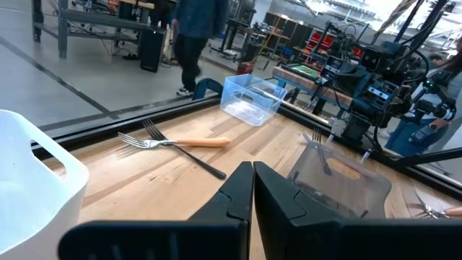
If the end effector travels 50 centimeters straight along where it's pointed, does it stop short of the dark-handled fork @ column 154, row 133? Write 1 for yes and 0 for no. Answer: 0
Side of the dark-handled fork @ column 154, row 133 with respect to the end effector: left or right? Answer: Left.
